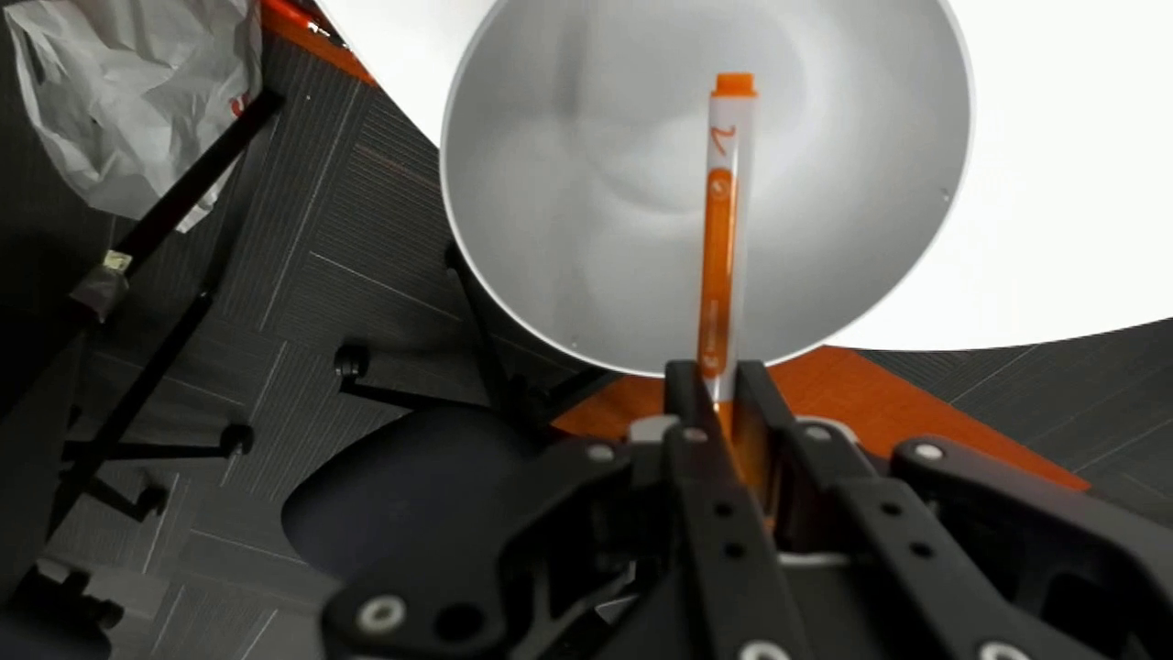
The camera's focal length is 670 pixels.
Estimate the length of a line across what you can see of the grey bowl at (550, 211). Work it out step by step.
Physical span ≈ 16.5 cm
Opposite edges: (442, 188), (959, 188)
Span in pixels = 959 - 442 = 517 px
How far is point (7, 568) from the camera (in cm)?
77.5
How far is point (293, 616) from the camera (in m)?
2.108
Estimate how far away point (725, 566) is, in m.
0.085
